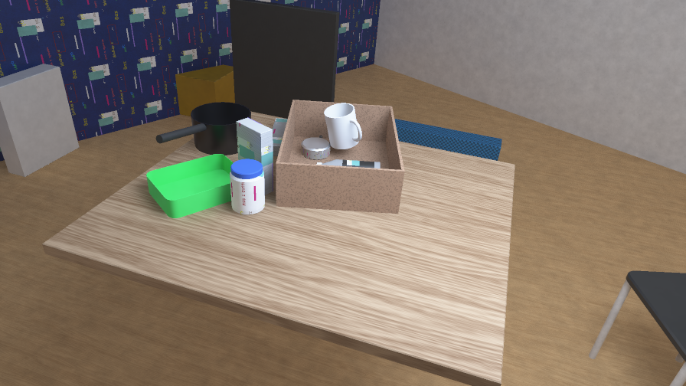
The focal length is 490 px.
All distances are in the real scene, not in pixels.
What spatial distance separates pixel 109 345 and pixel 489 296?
5.363 feet

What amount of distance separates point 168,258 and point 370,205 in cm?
47.6

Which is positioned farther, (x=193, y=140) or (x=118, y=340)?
(x=118, y=340)

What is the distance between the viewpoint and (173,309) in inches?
84.83

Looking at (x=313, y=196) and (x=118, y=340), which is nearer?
(x=313, y=196)

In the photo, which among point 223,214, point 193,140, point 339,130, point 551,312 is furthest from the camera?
point 551,312

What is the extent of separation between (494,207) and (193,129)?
32.18 inches

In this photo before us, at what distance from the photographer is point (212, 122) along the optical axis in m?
1.503

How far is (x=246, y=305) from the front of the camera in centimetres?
91.4

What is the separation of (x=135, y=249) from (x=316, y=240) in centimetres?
38.3

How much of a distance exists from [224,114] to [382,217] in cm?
63.5

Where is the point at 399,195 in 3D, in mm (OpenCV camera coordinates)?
(135, 6, 1177)

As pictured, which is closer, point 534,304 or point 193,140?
point 193,140

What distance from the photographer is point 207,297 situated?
937 millimetres

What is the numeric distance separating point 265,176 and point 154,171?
10.80 inches

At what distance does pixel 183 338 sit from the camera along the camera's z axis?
2020 millimetres

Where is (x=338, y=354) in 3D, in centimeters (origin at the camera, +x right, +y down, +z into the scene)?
(-2.0, 66.2, 200.2)

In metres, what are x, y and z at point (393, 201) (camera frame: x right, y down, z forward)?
(0.122, 0.021, 1.186)

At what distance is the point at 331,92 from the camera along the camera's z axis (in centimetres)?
252.0

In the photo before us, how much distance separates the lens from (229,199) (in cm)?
119.9

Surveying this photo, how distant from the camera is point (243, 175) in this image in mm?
1097

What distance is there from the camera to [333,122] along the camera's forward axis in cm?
134.8

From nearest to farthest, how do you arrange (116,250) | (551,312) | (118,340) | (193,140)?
(116,250), (193,140), (118,340), (551,312)
